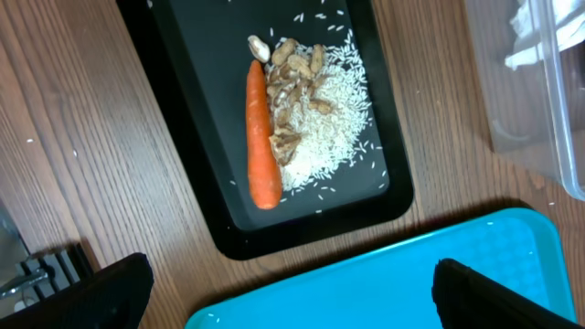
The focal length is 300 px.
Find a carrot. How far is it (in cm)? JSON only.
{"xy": [262, 169], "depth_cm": 26.7}
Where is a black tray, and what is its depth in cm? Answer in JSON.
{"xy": [189, 33], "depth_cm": 26.8}
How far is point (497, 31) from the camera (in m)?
0.22
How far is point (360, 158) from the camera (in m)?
0.29
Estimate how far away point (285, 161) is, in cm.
26.7
